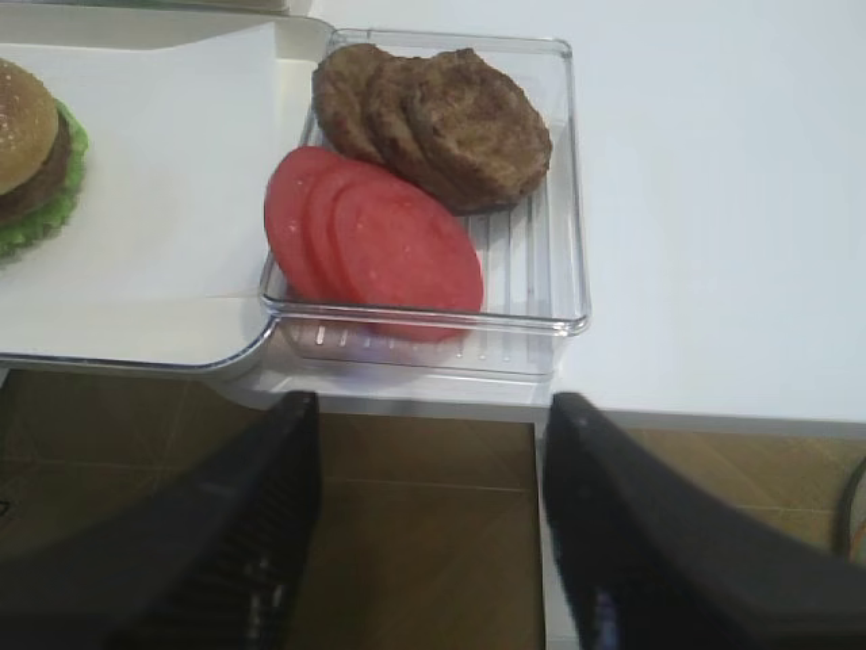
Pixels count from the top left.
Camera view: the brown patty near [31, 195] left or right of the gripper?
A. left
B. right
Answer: A. left
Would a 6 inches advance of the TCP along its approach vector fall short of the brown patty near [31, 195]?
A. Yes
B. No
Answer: A. Yes
